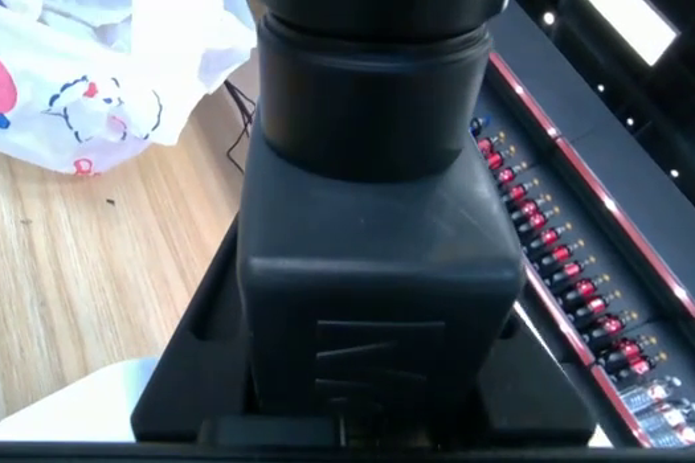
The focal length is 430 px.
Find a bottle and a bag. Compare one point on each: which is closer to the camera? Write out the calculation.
Bottle: pixel (645, 394), depth: about 147.6 cm
Bag: pixel (62, 74), depth: about 21.1 cm
Compare the depths: 21.1 < 147.6
Closer to the camera: bag
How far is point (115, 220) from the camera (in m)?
0.267
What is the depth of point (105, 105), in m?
0.229
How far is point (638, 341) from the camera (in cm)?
151.7
